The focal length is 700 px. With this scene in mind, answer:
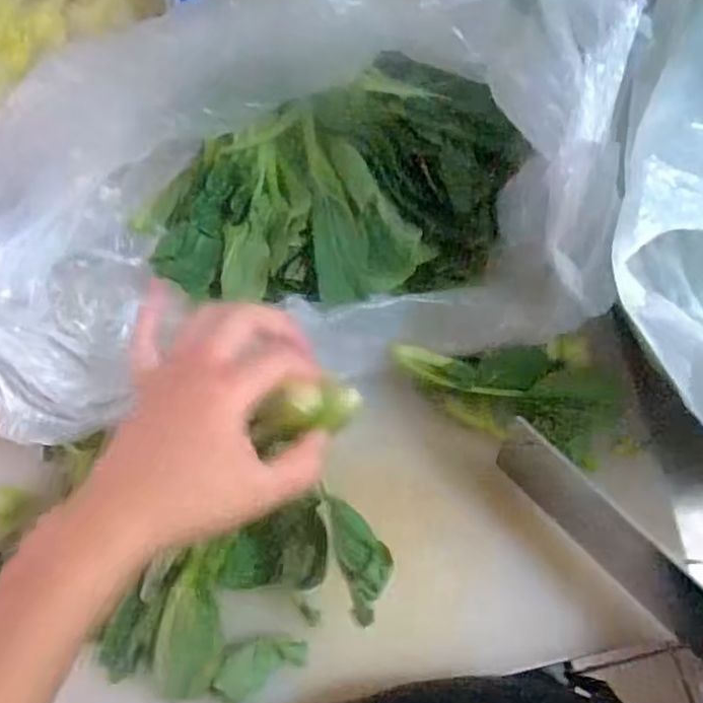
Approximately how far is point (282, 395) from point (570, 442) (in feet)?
0.720

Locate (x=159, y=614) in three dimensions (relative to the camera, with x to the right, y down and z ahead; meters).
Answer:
(-0.120, 0.166, 0.450)

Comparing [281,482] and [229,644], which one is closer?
[281,482]

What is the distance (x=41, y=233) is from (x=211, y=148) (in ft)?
0.494

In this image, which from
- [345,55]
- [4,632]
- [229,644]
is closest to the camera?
[4,632]

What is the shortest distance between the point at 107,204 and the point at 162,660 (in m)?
0.309

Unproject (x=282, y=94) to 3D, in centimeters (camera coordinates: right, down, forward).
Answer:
(-3.9, -14.7, 40.7)

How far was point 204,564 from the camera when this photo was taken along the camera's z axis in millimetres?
430

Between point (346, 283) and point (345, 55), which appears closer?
point (345, 55)

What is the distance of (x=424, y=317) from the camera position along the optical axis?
18.46 inches

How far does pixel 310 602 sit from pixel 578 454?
8.05 inches

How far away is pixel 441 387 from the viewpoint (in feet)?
1.573

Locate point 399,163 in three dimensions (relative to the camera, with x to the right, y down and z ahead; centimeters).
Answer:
(3.5, -13.4, 49.9)

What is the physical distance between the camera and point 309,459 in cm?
35.6

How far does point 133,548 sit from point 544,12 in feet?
1.112

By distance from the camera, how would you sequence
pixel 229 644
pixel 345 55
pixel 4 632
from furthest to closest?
pixel 229 644, pixel 345 55, pixel 4 632

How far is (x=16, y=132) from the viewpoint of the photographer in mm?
419

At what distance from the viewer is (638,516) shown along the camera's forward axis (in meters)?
0.466

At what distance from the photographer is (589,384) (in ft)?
1.549

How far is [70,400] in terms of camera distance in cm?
47.3

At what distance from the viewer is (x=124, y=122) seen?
0.418 m

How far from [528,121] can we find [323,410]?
197 mm

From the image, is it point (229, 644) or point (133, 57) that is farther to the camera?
point (229, 644)
